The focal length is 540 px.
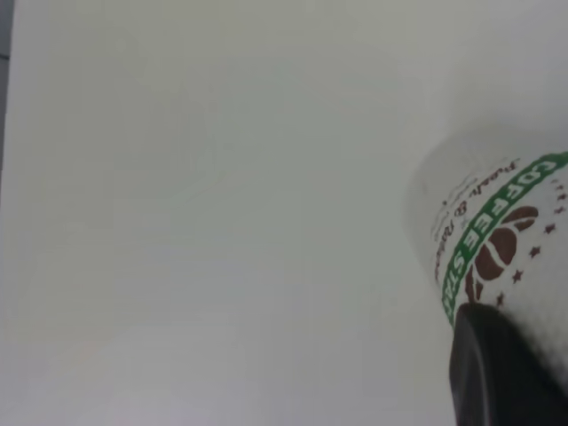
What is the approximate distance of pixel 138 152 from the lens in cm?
40.7

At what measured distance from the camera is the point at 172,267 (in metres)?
0.39

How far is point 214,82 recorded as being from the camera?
1.203 ft

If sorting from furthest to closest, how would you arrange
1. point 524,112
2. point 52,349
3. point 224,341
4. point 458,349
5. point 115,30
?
point 52,349
point 115,30
point 224,341
point 524,112
point 458,349

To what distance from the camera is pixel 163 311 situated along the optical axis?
15.44 inches

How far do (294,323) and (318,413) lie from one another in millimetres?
54

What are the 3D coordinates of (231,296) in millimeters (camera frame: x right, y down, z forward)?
(-39, 51, 359)

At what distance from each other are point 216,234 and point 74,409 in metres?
0.20

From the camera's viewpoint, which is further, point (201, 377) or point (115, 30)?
point (115, 30)

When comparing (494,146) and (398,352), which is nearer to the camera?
(494,146)

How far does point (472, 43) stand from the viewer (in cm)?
27.3

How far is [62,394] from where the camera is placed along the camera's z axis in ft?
1.48

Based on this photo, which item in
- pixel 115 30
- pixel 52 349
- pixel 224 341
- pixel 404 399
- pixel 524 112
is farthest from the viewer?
pixel 52 349

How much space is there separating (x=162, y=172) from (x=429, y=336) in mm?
218

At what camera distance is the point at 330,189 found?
0.32 meters

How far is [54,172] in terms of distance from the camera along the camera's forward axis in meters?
0.46

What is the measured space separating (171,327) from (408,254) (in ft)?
0.61

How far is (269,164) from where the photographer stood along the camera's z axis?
0.34 m

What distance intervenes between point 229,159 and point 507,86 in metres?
0.17

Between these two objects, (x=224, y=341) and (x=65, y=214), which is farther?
(x=65, y=214)

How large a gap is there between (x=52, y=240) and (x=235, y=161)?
0.665 ft

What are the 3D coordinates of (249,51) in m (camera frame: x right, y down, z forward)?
(-0.026, -0.108, 0.350)

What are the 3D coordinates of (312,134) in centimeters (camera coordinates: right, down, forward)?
(1.4, -5.1, 32.4)
